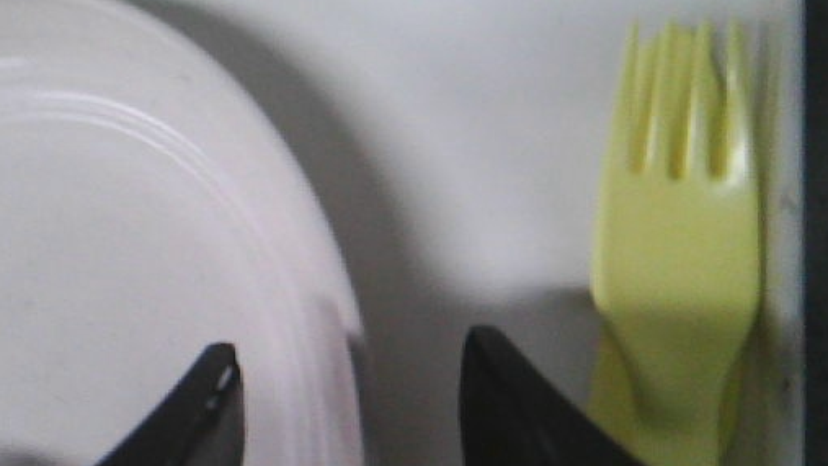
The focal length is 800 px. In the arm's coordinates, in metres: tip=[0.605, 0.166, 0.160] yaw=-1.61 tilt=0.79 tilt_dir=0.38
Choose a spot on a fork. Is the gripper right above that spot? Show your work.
Fork: at (675, 272)
Spot straight below the gripper: (431, 407)
Gap right in the picture ≈ 0.042 m
Gap up in the picture ≈ 0.018 m
Picture right, in the arm's axes = (cos(yaw), sin(yaw)) = (cos(-1.61), sin(-1.61)) = (-0.039, -0.999)
Picture up, in the arm's axes = (-sin(yaw), cos(yaw)) = (0.999, -0.039)
Move = gap right × picture right + gap up × picture up = 0.042 × (-0.039, -0.999) + 0.018 × (0.999, -0.039) = (0.016, -0.043) m
New position = tip + move = (0.605, 0.166) + (0.016, -0.043) = (0.621, 0.123) m
Length of the move = √(0.016² + (-0.043)²) = 0.046 m
Lined up (within 0.02 m)? 0.046 ≥ 0.02, so no
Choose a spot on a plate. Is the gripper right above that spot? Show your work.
Plate: at (66, 206)
Spot straight below the gripper: (431, 407)
Gap right in the picture ≈ -0.081 m
Gap up in the picture ≈ 0.047 m
Picture right, in the arm's axes = (cos(yaw), sin(yaw)) = (cos(-1.61), sin(-1.61)) = (-0.039, -0.999)
Picture up, in the arm's axes = (-sin(yaw), cos(yaw)) = (0.999, -0.039)
Move = gap right × picture right + gap up × picture up = -0.081 × (-0.039, -0.999) + 0.047 × (0.999, -0.039) = (0.050, 0.079) m
New position = tip + move = (0.605, 0.166) + (0.050, 0.079) = (0.655, 0.245) m
Length of the move = √(0.050² + 0.079²) = 0.093 m
Lined up (within 0.02 m)? 0.093 ≥ 0.02, so no
